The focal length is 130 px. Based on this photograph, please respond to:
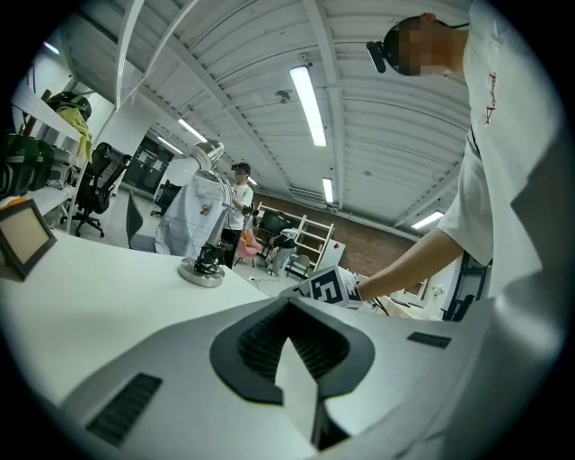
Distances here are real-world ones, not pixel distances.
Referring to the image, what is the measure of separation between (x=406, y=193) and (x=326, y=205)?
240.1cm

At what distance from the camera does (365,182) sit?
2822mm

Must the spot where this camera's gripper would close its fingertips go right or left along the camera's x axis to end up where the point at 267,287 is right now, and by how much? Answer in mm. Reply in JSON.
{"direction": "left", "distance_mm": 364}

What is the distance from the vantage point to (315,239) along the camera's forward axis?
4.41 metres

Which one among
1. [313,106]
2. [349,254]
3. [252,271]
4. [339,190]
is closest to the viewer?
[313,106]

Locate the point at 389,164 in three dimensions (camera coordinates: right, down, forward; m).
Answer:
(1.848, -1.149, 1.961)

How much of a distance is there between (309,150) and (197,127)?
3178mm

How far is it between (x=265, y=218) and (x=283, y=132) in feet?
10.42

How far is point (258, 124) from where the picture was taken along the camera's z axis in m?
2.33

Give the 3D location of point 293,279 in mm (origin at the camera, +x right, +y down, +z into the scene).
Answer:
(185, 1406, 3574)

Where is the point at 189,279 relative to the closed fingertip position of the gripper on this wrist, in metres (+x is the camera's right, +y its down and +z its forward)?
(-0.290, 0.096, 0.221)

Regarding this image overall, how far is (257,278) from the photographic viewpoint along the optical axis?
268.0 cm

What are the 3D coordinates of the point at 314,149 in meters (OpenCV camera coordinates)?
(0.568, -1.640, 2.547)

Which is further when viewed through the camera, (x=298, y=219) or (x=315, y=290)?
(x=298, y=219)

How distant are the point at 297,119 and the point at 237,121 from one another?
3.935 ft

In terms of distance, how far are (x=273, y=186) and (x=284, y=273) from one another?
3.30 metres

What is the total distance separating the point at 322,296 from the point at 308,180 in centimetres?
412.7

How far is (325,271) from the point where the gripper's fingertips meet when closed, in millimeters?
133

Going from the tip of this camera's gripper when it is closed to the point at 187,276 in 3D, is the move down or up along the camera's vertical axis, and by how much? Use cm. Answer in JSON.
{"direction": "down", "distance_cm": 8.5}

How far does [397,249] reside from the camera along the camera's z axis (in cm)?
361.8

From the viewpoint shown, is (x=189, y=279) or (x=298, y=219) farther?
(x=298, y=219)

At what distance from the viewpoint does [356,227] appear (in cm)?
420.7

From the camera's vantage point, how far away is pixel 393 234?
376.7 cm

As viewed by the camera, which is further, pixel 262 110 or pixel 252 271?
pixel 252 271

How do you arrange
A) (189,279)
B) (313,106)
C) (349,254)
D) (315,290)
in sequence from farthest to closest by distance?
(349,254)
(313,106)
(189,279)
(315,290)

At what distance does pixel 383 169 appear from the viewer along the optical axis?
2.14 m

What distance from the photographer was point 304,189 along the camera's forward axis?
181.54 inches
